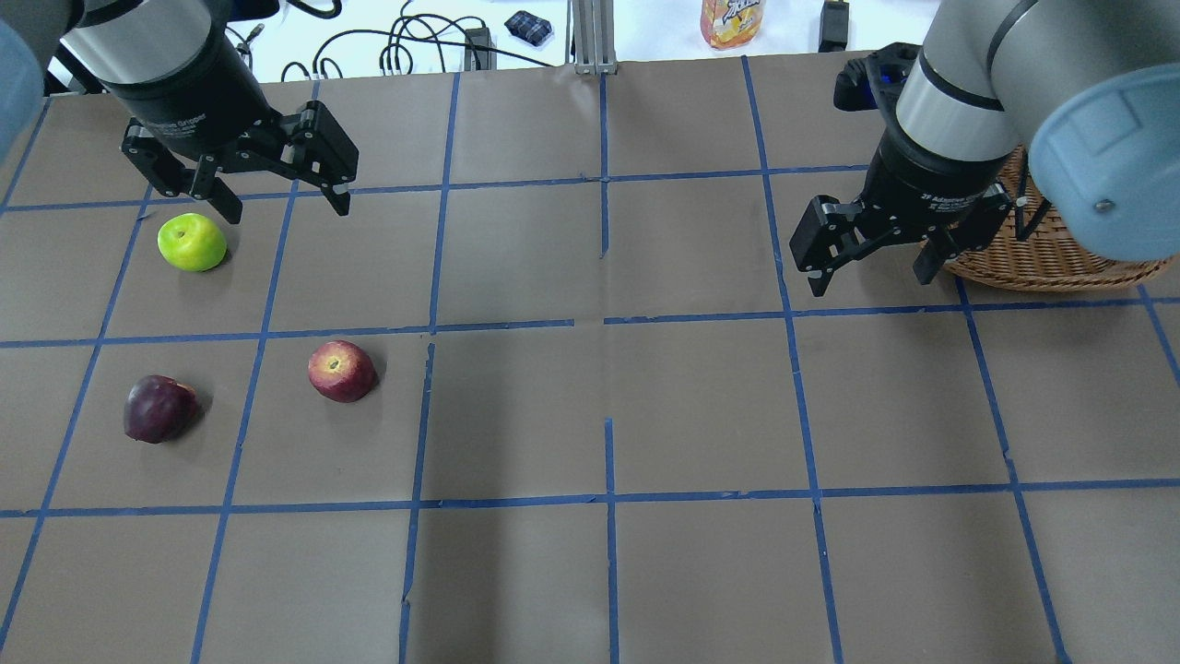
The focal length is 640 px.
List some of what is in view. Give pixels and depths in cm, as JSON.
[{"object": "dark red apple", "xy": [157, 409], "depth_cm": 79.8}, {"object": "aluminium frame post", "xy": [592, 20], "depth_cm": 97.5}, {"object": "orange juice bottle", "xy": [723, 22], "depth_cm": 114.1}, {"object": "black power adapter", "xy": [832, 22], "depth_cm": 115.8}, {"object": "dark blue checked pouch", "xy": [532, 29], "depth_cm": 120.8}]
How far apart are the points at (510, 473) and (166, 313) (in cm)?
56.9
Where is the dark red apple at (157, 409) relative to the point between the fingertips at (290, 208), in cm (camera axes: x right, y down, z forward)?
-28.8, 19.8, 26.1
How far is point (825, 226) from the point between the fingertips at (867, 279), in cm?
11.8
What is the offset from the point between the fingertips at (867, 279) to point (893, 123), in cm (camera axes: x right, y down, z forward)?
-4.6, -8.7, -14.6
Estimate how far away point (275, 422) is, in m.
0.85
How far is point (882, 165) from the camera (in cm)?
42.6
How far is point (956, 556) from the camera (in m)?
0.74
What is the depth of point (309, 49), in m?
1.23
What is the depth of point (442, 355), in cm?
87.6
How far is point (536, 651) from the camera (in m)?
0.72
